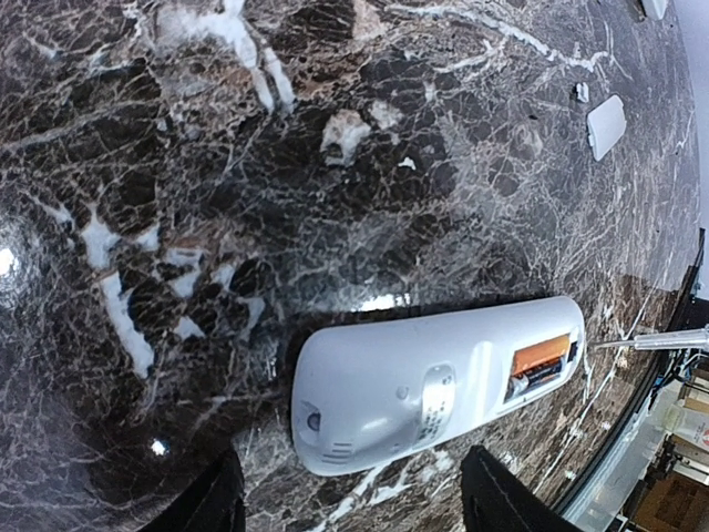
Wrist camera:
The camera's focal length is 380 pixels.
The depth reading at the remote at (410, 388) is 9.5 cm.
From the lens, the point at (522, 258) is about 14.6 cm away.
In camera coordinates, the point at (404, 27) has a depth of 10.0 cm.
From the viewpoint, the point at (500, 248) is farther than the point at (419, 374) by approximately 4.0 cm.
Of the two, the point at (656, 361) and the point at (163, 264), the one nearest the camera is the point at (163, 264).
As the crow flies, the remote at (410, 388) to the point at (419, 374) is 0.5 cm.
